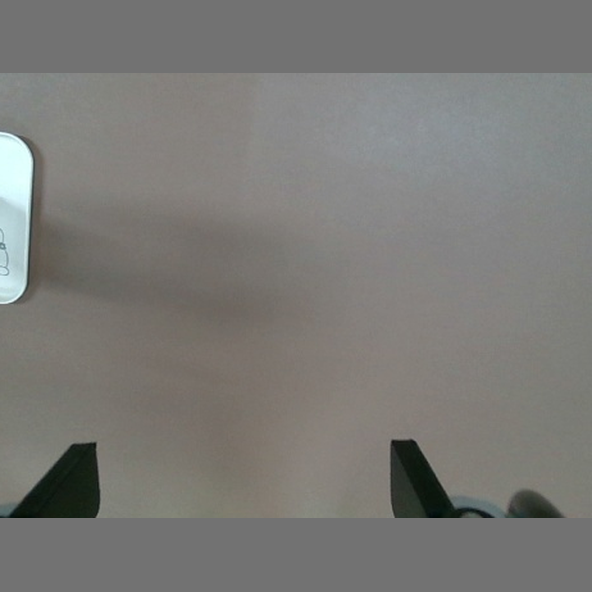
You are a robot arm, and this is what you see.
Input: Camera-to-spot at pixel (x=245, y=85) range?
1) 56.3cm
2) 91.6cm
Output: 1) 56.3cm
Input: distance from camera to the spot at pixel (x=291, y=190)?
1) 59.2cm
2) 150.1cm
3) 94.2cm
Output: 1) 59.2cm
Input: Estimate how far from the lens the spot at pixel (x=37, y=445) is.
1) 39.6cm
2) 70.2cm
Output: 2) 70.2cm
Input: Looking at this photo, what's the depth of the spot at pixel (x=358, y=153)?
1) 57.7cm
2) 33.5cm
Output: 1) 57.7cm
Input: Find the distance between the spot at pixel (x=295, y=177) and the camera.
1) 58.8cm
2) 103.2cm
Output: 1) 58.8cm
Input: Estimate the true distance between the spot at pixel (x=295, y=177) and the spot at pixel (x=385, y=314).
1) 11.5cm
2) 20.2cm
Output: 2) 20.2cm
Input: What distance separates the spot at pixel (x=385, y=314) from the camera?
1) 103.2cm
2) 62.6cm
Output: 2) 62.6cm
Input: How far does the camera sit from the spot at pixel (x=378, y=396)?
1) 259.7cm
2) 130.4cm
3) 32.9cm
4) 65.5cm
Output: 4) 65.5cm
